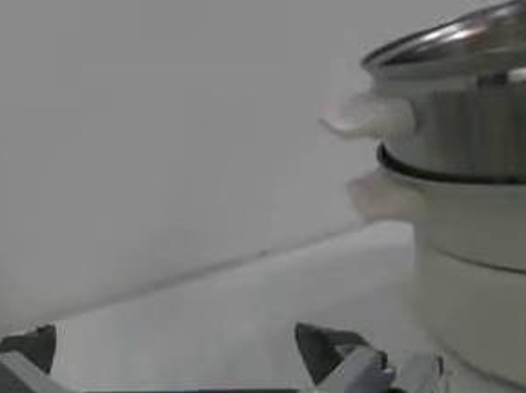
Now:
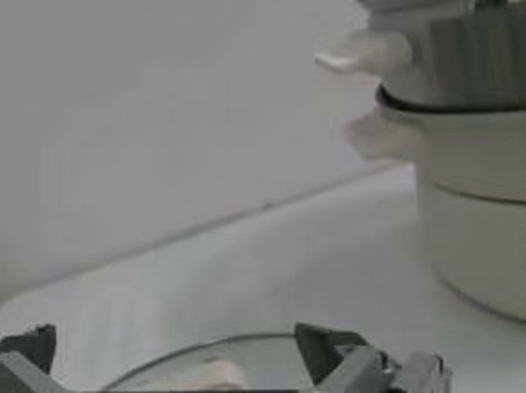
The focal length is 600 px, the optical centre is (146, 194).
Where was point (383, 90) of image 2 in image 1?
[384, 150]
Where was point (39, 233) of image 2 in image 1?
[34, 272]
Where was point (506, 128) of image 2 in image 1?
[507, 199]
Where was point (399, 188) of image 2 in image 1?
[395, 240]
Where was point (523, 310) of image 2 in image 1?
[520, 377]
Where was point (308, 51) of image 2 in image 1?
[308, 102]
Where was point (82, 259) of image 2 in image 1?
[77, 299]
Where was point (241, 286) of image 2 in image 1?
[237, 336]
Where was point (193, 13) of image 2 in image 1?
[197, 61]
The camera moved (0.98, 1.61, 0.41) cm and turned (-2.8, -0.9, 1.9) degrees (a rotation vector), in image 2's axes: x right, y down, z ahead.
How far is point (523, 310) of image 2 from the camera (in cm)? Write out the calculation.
Match in image 1: (520, 377)
Lens distortion: too large to triangulate
Depth ≈ 36.3 cm
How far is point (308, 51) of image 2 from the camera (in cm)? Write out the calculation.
Match in image 1: (308, 102)
Lens distortion: small
Without the rotation = (308, 102) rotated by (2.8, 0.9, -1.9) degrees = (316, 66)
Shift in y = 66 - 51 = 15 px
Pixels from centre = 66 - 194 = -128 px
Depth = (focal length * move down - pixels from centre * move ahead) / shift = (600 * 1.61 - (-128) * 0.41) / 15 = (966 - (-52.48)) / 15 = 1018.48 / 15 = 67.9 cm
